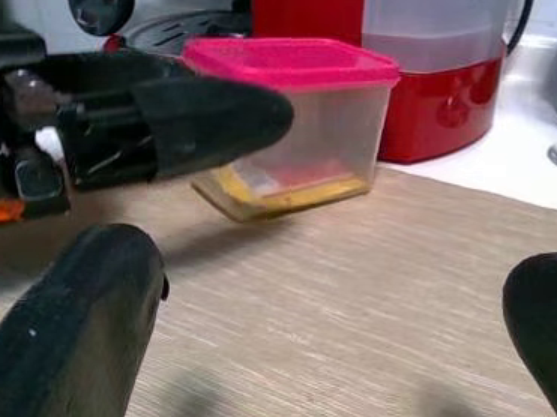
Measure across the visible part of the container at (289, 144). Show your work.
Real size: about 8.8 cm
Edge pixels: (289, 212), (291, 40)
Size in the image = sqrt((291 - 289)^2 + (212 - 40)^2) = 172 px
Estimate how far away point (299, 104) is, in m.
0.259
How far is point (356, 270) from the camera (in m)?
0.246
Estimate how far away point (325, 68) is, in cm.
26.4
